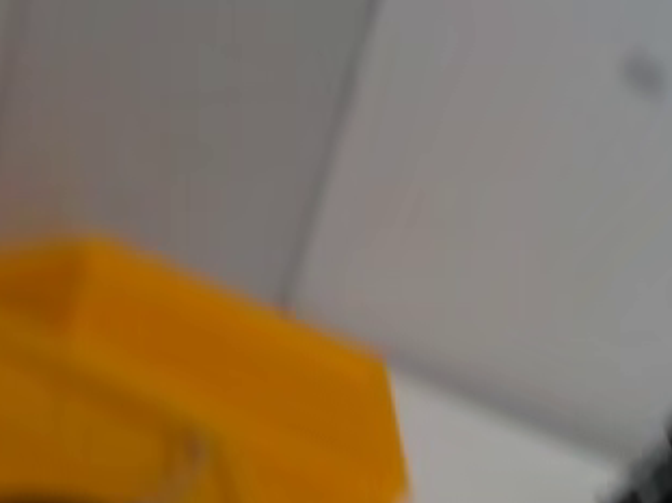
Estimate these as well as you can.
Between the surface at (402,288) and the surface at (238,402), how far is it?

345 millimetres.

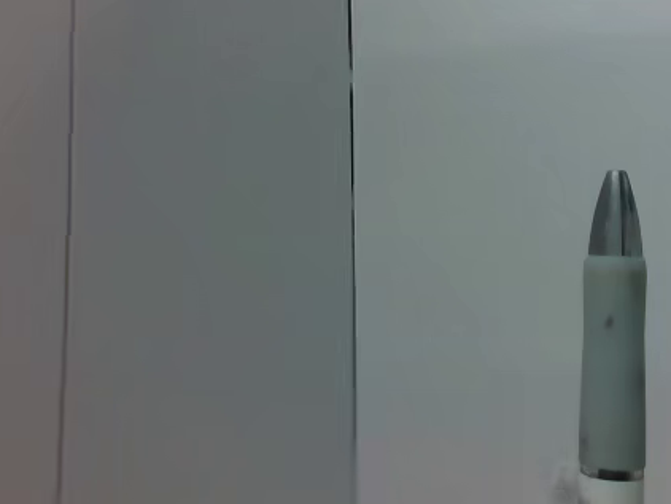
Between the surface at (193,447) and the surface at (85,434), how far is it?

114 millimetres.

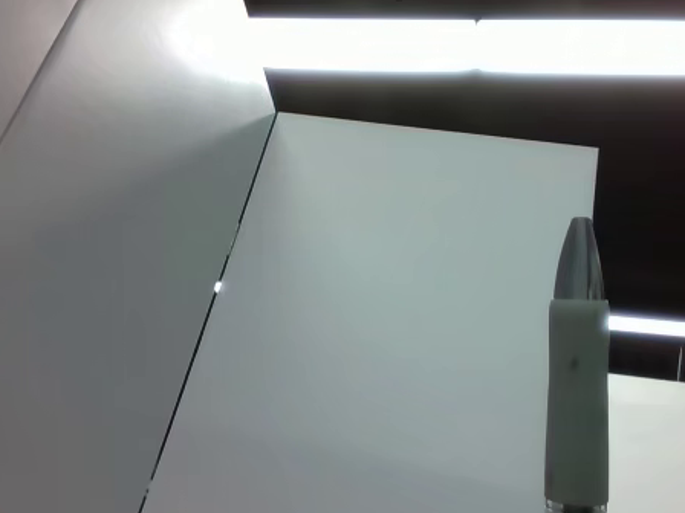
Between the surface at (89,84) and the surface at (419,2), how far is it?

2975 millimetres.

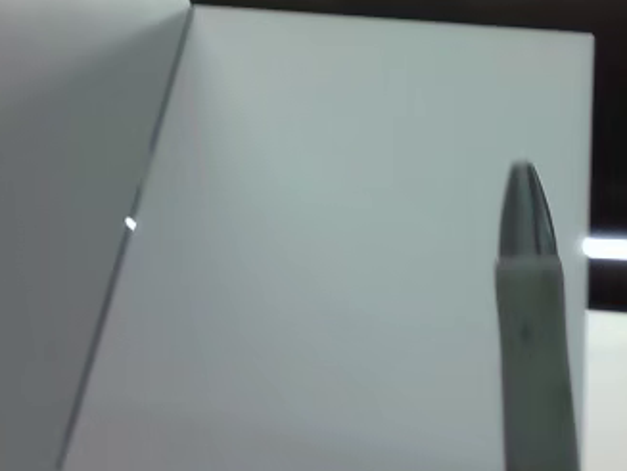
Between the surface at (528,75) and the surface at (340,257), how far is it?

260 millimetres.

